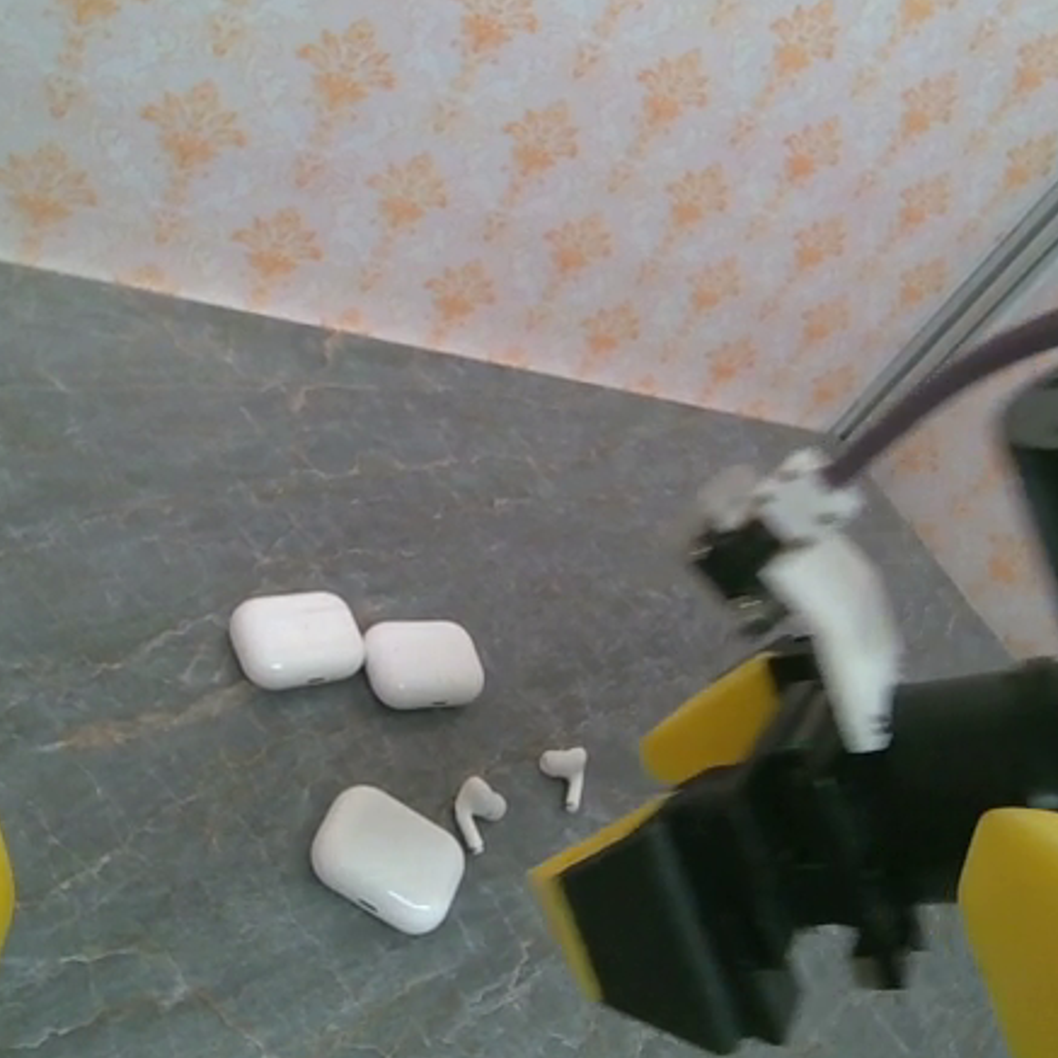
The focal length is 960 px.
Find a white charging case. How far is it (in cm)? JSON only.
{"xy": [378, 855], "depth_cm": 36.8}
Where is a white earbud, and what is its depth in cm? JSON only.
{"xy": [475, 800], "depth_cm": 41.9}
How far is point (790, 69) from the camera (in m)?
0.65
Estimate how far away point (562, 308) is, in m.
0.74
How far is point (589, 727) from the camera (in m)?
0.50
